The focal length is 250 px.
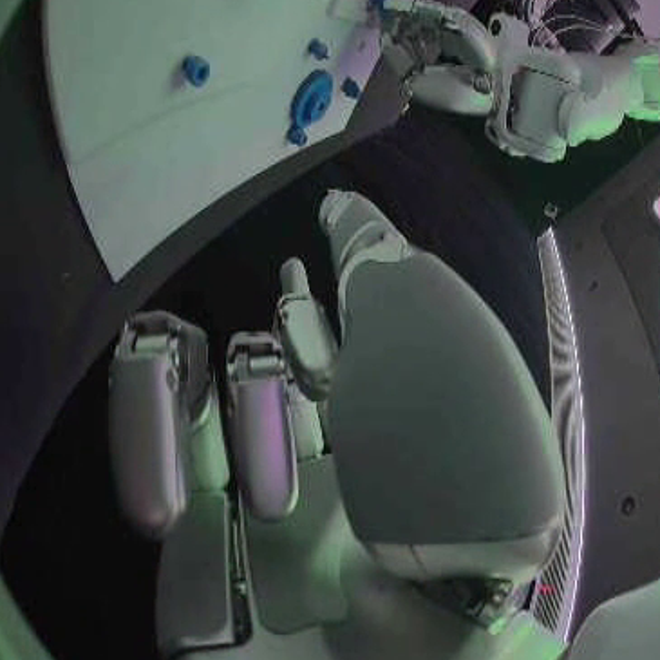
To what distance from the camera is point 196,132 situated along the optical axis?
5.79 inches

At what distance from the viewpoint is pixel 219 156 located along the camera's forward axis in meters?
0.191

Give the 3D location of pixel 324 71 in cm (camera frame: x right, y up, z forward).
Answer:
(-1.4, 22.5, 20.7)

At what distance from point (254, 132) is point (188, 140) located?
81mm

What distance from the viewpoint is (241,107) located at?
16.7cm

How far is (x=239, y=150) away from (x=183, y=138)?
0.078m

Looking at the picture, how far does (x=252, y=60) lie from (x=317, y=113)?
0.391 ft

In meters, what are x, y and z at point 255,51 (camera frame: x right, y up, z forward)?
(-0.062, 0.162, 0.130)

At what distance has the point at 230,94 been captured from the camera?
5.76 inches

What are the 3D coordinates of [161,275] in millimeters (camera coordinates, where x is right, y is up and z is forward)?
(-193, 46, 241)

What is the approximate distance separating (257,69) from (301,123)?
0.333 feet

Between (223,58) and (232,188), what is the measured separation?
136mm

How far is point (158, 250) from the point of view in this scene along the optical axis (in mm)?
210

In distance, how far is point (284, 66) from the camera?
0.166 metres

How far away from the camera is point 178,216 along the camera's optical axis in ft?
0.645

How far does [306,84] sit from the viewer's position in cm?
20.3

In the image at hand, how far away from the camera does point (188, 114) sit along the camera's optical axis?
12.9cm
